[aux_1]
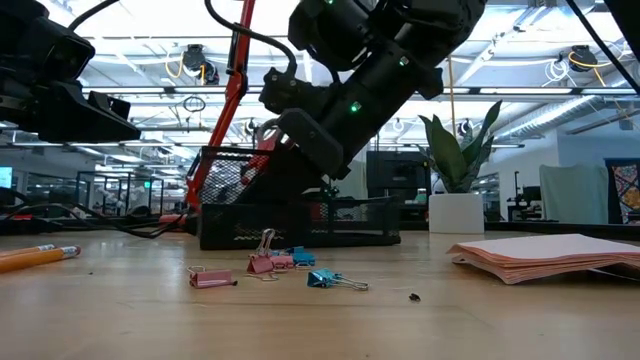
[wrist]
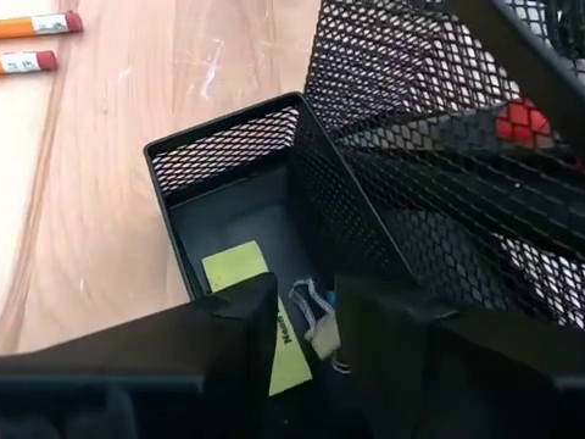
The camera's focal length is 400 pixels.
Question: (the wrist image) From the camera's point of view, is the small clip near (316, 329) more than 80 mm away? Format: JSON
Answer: {"value": true}

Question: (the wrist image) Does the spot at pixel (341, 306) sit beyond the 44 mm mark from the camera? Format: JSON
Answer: {"value": true}

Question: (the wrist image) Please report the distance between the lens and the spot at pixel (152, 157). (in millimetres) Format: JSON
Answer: {"value_mm": 122}

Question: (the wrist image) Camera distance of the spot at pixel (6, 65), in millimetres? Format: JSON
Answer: {"value_mm": 155}

